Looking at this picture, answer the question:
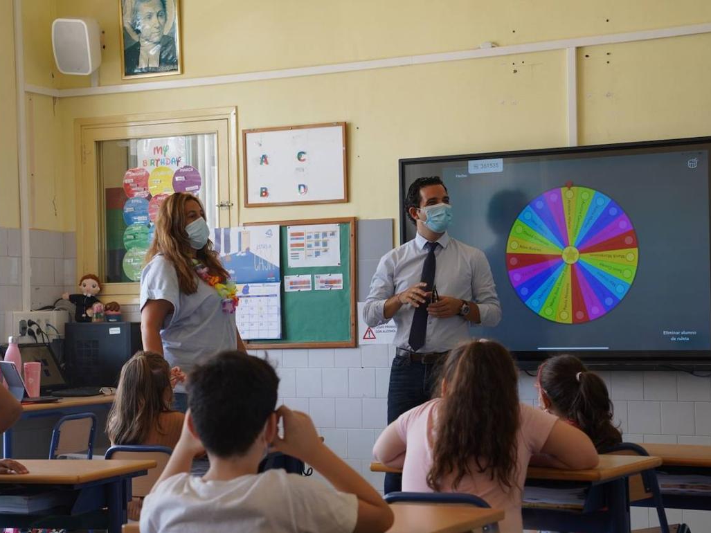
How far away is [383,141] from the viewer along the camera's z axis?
215 inches

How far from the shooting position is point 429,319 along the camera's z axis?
13.7ft

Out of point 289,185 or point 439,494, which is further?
point 289,185

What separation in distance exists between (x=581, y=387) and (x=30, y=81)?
14.2 ft

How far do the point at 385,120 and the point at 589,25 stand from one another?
122 centimetres

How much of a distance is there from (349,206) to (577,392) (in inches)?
104

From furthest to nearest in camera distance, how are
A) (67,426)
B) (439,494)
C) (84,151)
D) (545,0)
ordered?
1. (84,151)
2. (545,0)
3. (67,426)
4. (439,494)

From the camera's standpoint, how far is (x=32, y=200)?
5.96 metres

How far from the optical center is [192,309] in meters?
3.82

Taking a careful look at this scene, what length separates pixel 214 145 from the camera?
5.84m

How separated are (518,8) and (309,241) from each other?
5.74ft

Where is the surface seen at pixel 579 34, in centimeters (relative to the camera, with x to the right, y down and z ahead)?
(119, -123, 509)

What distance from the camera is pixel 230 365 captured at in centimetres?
180

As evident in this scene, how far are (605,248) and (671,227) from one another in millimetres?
342

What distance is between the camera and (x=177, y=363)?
3.83 metres

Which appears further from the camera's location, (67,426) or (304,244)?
(304,244)

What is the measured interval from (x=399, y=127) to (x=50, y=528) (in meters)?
3.16

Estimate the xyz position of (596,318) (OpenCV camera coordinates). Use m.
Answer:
(1.24, 0.27, 4.94)

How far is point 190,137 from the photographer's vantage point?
19.3 feet

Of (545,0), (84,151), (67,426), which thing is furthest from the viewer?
(84,151)

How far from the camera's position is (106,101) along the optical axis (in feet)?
20.0

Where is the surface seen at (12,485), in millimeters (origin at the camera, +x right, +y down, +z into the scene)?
(-1065, 681, 2961)
